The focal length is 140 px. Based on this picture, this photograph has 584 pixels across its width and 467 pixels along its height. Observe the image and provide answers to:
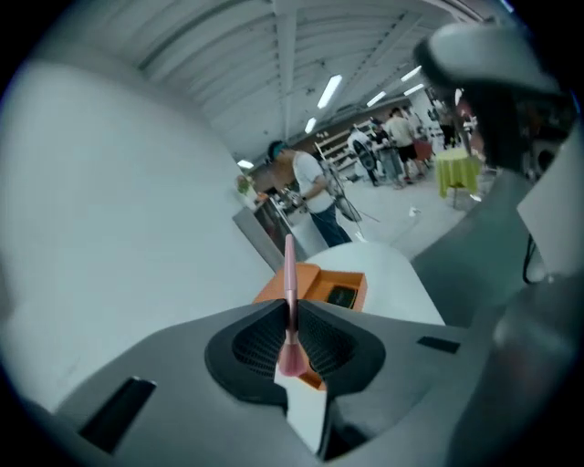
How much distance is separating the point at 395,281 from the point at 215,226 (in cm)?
76.7

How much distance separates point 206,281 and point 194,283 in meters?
0.054

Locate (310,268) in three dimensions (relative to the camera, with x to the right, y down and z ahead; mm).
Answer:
(57, 95, 359)

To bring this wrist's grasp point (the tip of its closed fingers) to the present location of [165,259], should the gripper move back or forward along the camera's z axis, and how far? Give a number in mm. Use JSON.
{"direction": "forward", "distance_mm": 231}

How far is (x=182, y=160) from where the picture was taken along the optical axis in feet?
2.061

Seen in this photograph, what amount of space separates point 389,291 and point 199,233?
2.267ft

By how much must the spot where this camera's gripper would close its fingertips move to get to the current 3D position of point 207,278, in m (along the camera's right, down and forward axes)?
(-0.317, 0.119, 0.353)

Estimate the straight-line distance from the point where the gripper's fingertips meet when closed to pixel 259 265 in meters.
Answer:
0.824

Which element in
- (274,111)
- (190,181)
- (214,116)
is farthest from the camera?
(274,111)

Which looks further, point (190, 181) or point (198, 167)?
point (198, 167)

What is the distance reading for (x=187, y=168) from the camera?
64.6cm

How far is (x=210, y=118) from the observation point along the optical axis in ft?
5.265

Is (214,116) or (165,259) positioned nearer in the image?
(165,259)

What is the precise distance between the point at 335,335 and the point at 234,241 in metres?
0.793

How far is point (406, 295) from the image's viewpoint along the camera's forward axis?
0.722ft

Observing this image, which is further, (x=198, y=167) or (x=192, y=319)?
(x=198, y=167)

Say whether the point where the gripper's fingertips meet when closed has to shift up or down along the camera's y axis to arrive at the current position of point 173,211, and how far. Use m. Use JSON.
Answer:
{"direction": "up", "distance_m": 0.141}

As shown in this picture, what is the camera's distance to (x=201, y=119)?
3.856ft

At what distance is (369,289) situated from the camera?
28.8cm

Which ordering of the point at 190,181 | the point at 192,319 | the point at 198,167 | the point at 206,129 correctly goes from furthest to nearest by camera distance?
the point at 206,129 → the point at 198,167 → the point at 190,181 → the point at 192,319

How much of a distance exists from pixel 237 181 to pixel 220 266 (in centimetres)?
72.6

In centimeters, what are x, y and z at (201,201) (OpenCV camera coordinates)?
(-46.8, -17.1, 65.0)

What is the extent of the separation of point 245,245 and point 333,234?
40.02 inches

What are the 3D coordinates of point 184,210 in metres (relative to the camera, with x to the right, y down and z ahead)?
(-0.455, -0.100, 0.512)

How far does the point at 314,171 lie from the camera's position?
3.773 feet

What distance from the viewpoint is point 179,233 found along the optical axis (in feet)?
1.432

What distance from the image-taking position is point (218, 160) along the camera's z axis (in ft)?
3.716
